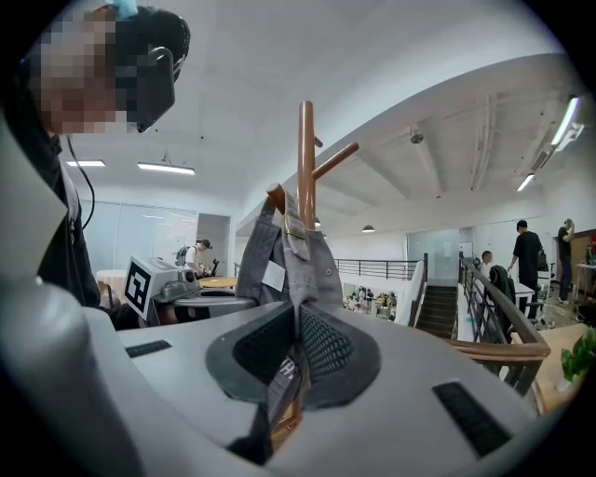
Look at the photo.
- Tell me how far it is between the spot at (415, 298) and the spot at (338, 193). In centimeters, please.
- 431.7 cm.
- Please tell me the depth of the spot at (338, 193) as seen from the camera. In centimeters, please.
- 476.8 cm.
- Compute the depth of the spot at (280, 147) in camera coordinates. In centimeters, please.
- 181.1 cm.
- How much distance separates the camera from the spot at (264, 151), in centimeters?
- 248.6 cm.
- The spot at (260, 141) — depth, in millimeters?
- 2668 mm.
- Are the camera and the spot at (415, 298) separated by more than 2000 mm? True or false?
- True.
